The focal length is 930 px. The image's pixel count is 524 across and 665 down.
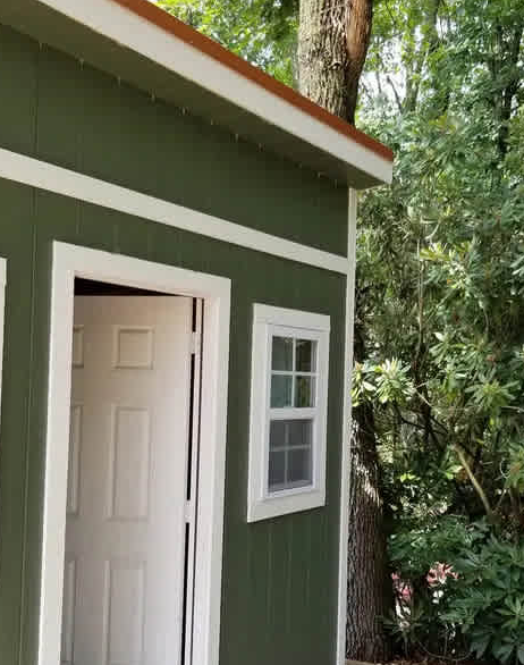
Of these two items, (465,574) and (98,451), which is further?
(465,574)

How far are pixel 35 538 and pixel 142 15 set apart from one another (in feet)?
6.63

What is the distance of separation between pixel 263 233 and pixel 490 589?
3244 millimetres

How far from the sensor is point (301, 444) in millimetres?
5395

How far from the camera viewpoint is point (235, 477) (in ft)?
15.5

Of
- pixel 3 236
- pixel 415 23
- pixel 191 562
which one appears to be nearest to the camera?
pixel 3 236

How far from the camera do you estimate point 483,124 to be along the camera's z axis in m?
9.69

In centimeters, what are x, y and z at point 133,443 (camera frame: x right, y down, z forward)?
(-65, 56, 472)

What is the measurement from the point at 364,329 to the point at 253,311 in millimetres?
2607

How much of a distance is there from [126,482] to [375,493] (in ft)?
9.80

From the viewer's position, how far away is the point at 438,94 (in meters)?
12.5

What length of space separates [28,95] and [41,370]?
1.00 m

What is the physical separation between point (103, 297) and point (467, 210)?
307 centimetres

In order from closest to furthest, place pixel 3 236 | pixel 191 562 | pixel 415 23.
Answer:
pixel 3 236
pixel 191 562
pixel 415 23

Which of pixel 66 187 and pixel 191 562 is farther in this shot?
pixel 191 562

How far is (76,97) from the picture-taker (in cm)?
369

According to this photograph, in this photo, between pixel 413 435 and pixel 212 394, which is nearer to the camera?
pixel 212 394

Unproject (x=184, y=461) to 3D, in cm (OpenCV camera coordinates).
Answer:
(-38, 63, 459)

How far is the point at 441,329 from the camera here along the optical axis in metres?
6.94

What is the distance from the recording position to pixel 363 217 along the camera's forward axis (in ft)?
24.2

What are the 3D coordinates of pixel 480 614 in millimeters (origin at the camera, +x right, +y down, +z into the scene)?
(1585, 2046, 6665)

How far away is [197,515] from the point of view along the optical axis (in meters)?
4.54

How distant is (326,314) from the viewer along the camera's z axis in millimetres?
5615
